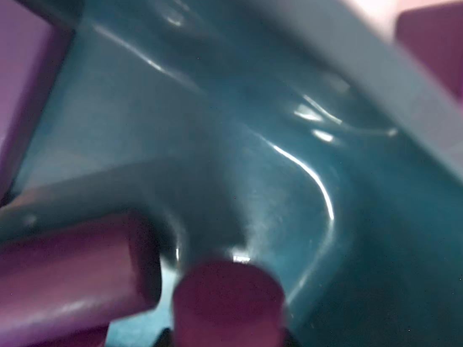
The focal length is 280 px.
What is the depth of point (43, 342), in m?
0.086
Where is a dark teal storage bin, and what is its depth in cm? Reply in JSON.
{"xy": [235, 114], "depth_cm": 9.2}
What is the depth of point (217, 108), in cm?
9.0
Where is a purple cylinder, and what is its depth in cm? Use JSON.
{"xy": [10, 296], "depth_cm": 7.6}
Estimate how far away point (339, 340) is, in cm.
10.4
